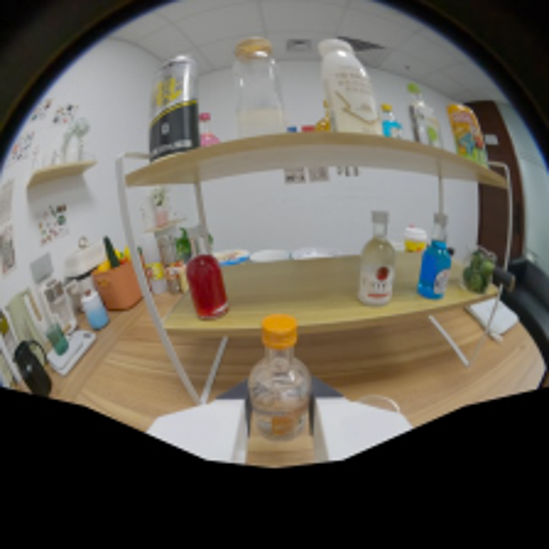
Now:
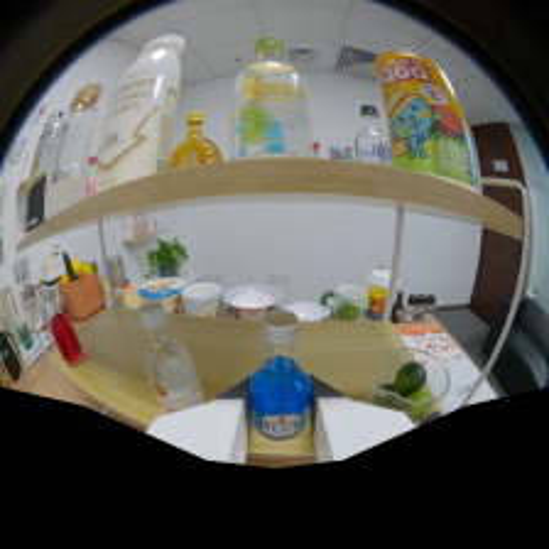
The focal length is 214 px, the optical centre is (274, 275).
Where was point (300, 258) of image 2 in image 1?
[315, 235]
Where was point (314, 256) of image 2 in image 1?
[329, 231]
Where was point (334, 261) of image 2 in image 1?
[347, 234]
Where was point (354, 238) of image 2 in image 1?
[363, 212]
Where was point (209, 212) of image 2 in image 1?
[222, 198]
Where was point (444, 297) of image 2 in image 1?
hidden
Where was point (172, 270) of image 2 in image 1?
hidden
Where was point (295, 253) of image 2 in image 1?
[310, 230]
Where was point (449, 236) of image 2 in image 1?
[449, 206]
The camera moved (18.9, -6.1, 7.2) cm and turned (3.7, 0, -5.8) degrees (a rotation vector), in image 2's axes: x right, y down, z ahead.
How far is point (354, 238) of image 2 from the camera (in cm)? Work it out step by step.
Same point in image 1: (363, 212)
Lens distortion: too large to triangulate
Estimated depth ≈ 185.2 cm
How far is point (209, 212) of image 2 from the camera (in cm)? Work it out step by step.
Same point in image 1: (222, 198)
Lens distortion: too large to triangulate
Estimated depth ≈ 188.7 cm
